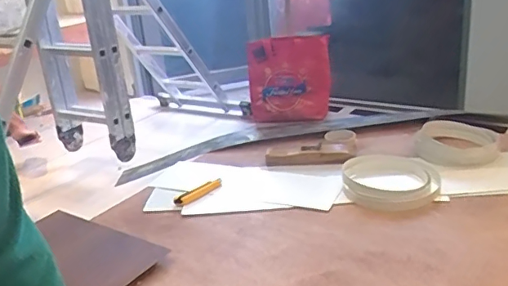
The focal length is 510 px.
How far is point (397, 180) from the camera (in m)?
1.15
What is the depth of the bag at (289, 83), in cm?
158.7
